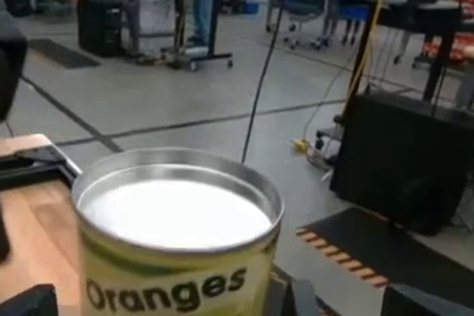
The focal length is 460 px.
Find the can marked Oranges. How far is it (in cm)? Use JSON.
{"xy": [175, 254], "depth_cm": 12.3}
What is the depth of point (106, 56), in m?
4.94
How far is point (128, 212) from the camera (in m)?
0.14
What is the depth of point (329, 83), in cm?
457.3
